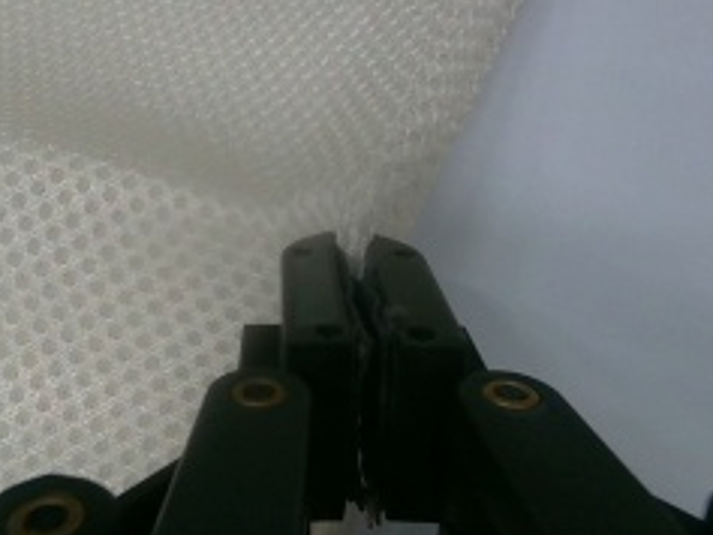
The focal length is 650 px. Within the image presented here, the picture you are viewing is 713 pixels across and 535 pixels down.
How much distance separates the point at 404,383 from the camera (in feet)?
0.26

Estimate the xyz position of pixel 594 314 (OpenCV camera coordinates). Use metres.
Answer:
(0.051, 0.010, 0.149)

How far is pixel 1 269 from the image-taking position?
0.12 meters

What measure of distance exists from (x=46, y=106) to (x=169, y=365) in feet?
0.29

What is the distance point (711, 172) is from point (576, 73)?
0.04 metres

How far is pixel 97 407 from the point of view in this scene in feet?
0.36

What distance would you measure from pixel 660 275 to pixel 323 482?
0.10 metres

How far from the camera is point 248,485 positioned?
0.200ft

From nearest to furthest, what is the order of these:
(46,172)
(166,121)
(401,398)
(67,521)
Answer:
(67,521) < (401,398) < (46,172) < (166,121)

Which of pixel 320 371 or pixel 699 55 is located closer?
pixel 320 371

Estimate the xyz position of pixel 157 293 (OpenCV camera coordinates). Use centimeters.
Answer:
(-3.9, 0.5, 12.5)

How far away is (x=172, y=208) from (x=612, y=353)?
97 millimetres

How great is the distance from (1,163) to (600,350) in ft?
0.44

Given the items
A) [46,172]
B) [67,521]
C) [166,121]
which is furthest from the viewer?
[166,121]

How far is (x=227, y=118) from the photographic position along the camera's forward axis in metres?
0.16

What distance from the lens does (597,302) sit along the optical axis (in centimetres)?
15.1

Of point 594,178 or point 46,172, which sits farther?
point 594,178

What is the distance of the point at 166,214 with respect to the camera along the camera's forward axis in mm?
131

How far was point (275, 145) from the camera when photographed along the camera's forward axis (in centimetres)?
16.0

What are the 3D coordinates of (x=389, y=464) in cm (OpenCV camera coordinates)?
(0.4, 2.4, 8.1)

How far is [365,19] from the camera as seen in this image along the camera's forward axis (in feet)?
0.57

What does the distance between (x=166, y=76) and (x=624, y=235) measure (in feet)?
0.39
